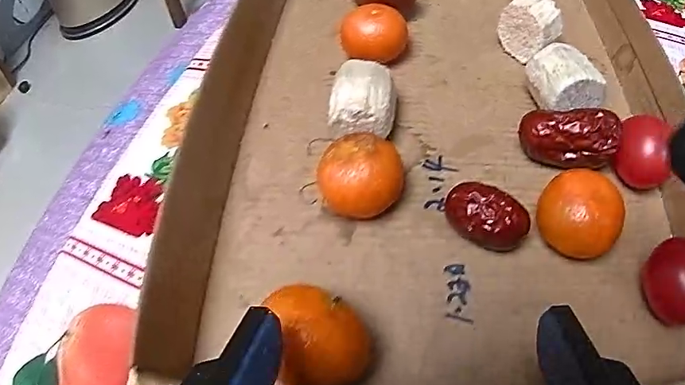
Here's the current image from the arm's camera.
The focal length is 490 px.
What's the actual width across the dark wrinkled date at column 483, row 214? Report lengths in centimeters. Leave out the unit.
2.2

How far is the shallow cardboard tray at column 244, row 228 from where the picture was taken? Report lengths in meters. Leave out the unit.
0.190

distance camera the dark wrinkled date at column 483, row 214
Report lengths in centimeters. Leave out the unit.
17.5

